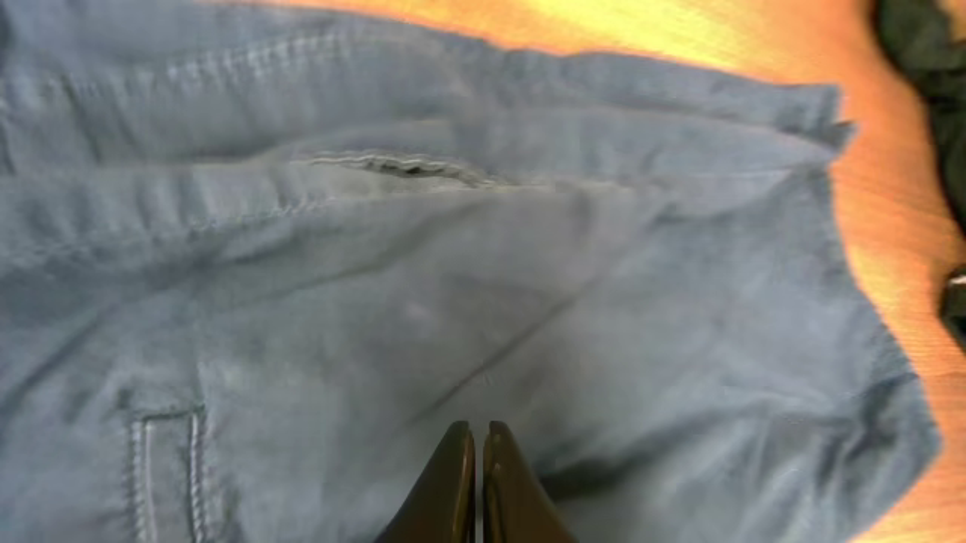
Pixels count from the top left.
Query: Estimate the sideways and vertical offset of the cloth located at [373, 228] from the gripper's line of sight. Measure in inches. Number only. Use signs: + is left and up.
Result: (1.6, 0.2)
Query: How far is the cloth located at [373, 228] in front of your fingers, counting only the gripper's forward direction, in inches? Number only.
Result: 4.1
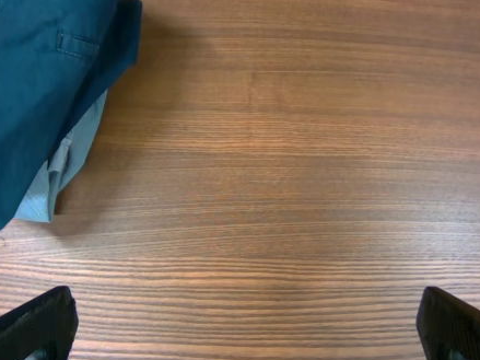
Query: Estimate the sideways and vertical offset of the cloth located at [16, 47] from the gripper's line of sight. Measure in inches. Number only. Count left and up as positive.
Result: (6.3, 1.9)
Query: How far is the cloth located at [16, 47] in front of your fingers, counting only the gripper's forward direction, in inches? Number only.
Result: 7.3
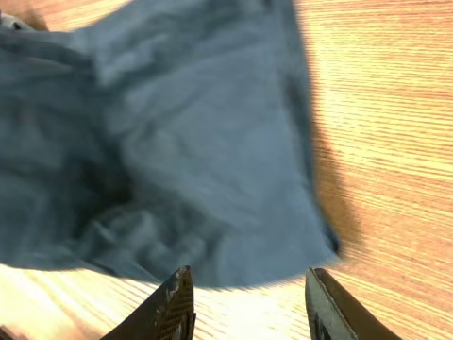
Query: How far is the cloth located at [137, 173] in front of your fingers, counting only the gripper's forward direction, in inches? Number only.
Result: 8.8
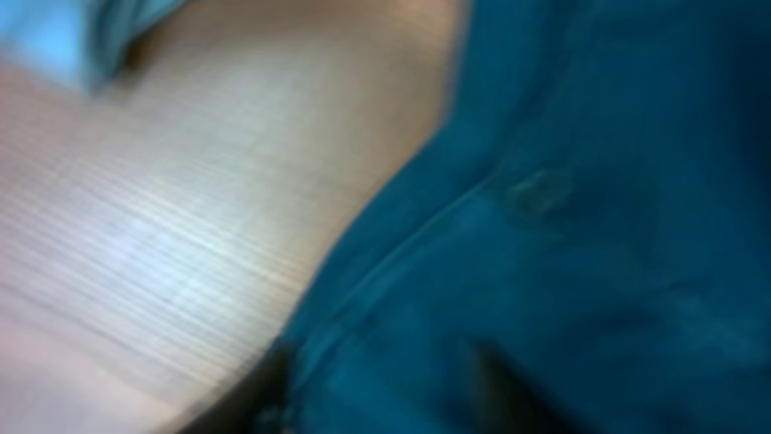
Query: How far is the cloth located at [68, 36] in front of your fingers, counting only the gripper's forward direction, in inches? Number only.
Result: 4.1
